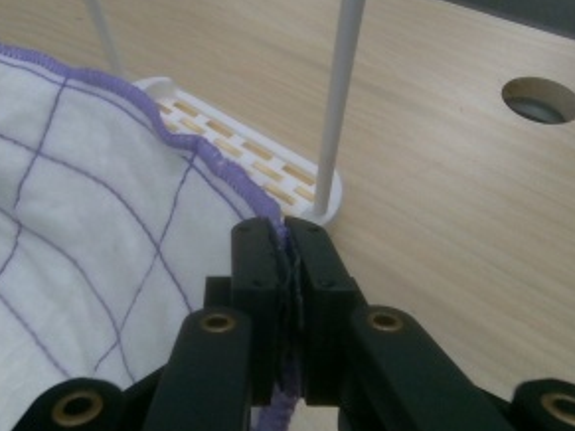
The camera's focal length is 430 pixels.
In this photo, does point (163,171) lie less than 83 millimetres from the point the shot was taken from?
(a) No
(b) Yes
a
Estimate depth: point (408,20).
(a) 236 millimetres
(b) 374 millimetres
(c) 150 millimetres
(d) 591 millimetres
b
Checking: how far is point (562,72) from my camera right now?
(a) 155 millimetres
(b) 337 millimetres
b
